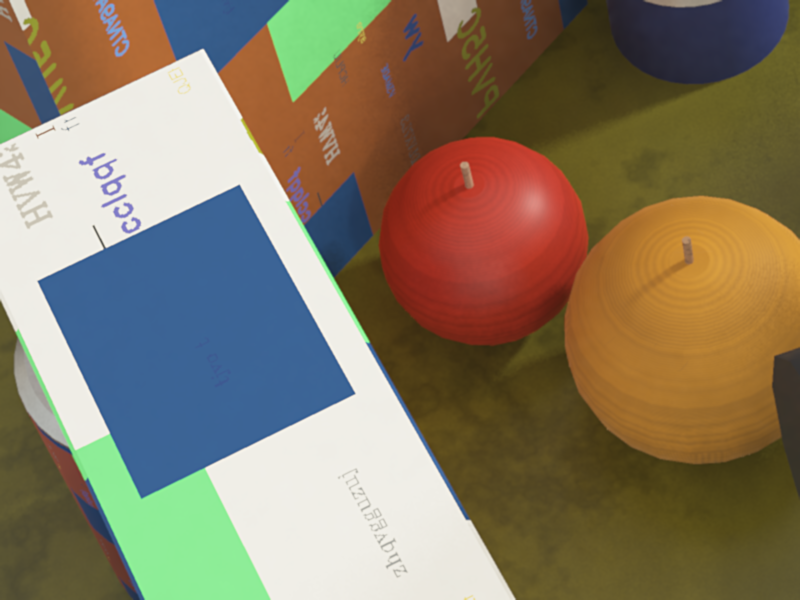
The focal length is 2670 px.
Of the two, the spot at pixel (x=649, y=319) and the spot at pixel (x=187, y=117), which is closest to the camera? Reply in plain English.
Comparing the spot at pixel (x=649, y=319) and the spot at pixel (x=187, y=117), the smaller distance from the camera belongs to the spot at pixel (x=187, y=117).
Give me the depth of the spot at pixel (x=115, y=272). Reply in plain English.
Measured from the camera, the spot at pixel (x=115, y=272) is 51 cm away.
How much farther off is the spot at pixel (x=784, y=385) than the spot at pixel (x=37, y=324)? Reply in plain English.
Relative to the spot at pixel (x=37, y=324), the spot at pixel (x=784, y=385) is further back by 12 cm.
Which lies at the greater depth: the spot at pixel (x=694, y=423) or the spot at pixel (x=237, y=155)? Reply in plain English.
Depth comparison of the spot at pixel (x=694, y=423) and the spot at pixel (x=237, y=155): the farther is the spot at pixel (x=694, y=423).
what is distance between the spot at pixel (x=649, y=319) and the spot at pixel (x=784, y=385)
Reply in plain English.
Measured point to point, the spot at pixel (x=649, y=319) and the spot at pixel (x=784, y=385) are 13 cm apart.
